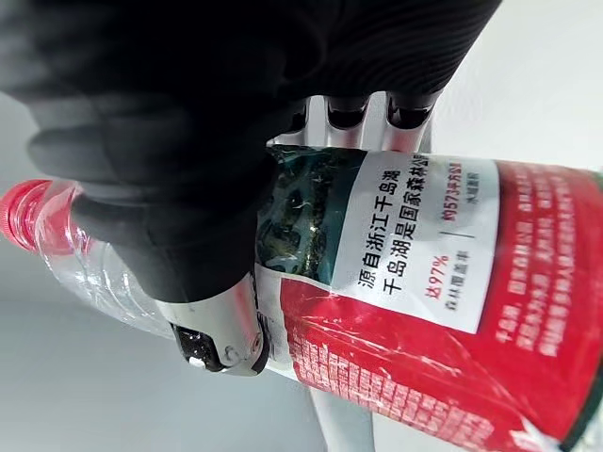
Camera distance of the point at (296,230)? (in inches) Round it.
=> 3 inches
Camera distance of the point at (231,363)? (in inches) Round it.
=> 3 inches
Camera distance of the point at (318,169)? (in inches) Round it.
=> 3 inches
